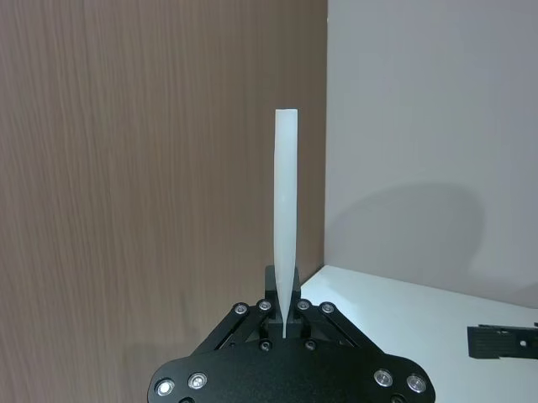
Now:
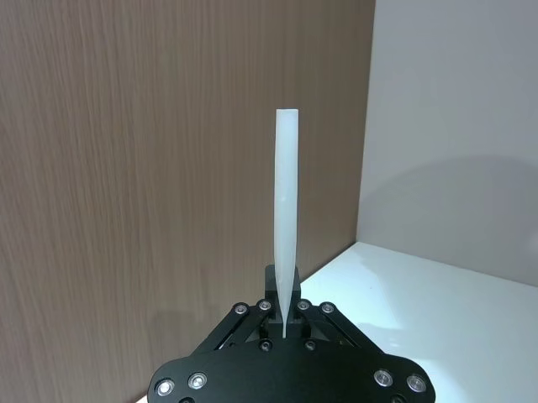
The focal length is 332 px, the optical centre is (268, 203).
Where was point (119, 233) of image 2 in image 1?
[98, 274]
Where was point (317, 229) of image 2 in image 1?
hidden
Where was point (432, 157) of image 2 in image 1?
[388, 184]
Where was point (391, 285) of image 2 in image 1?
[356, 305]
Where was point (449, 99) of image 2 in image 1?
[399, 132]
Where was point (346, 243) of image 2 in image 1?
[315, 267]
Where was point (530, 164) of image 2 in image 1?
[471, 189]
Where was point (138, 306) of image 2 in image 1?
[116, 340]
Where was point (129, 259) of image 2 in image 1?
[108, 297]
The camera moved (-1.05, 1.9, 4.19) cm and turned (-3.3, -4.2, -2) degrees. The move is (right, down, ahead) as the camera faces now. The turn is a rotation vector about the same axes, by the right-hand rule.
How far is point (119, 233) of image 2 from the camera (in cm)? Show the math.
In image 1: (98, 274)
Lens distortion: small
Without the rotation = (98, 274) rotated by (3.3, 4.2, 2) degrees = (127, 247)
Parallax in y = 247 − 233 = 14 px
Pixels from centre = 247 − 203 = 44 px
Depth = (focal length × move down − pixels from centre × move ahead) ÷ parallax = (332 × 1.9 − 44 × 4.19) ÷ 14 = (630.8 − 184.36) ÷ 14 = 446.44 ÷ 14 = 31.9 cm
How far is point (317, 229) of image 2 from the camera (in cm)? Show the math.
In image 1: hidden, so can't triangulate
Estimated depth ≈ 64.9 cm
